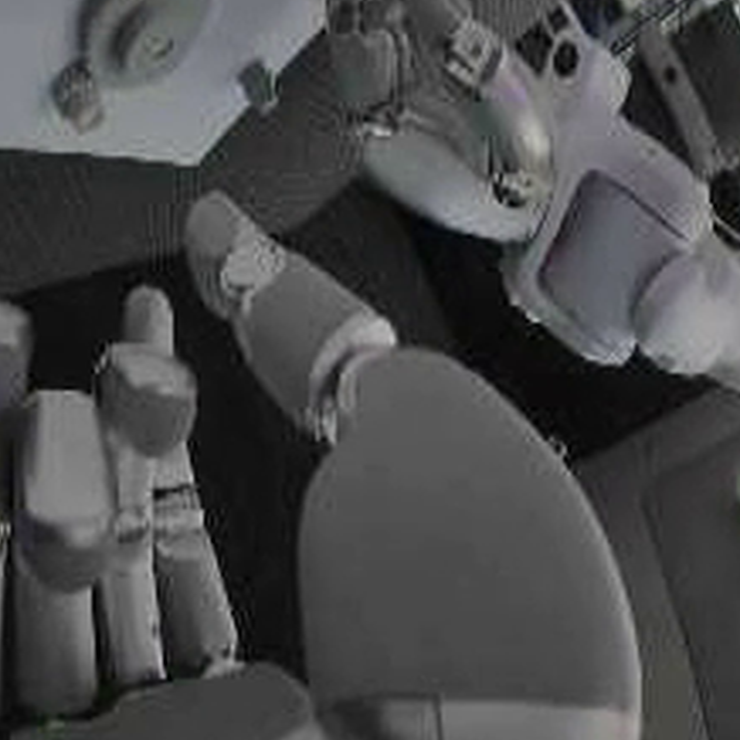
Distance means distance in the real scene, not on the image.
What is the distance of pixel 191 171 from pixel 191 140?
0.157 ft

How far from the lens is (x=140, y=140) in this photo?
0.780 feet

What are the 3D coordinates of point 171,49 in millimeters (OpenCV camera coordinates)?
(-77, -111, 163)

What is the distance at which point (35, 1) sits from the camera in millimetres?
111

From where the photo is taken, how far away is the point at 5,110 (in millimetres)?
135

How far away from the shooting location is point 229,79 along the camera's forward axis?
10.00 inches

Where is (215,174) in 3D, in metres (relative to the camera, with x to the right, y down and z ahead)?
(-0.127, -0.138, 0.368)

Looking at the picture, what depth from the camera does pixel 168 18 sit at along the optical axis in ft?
0.488

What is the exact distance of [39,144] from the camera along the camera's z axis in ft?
0.550

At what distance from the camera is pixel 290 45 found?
27.3 centimetres

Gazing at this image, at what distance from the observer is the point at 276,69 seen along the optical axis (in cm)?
28.7

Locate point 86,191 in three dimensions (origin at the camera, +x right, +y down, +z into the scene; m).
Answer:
(-0.170, -0.093, 0.239)

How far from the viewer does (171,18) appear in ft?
0.494
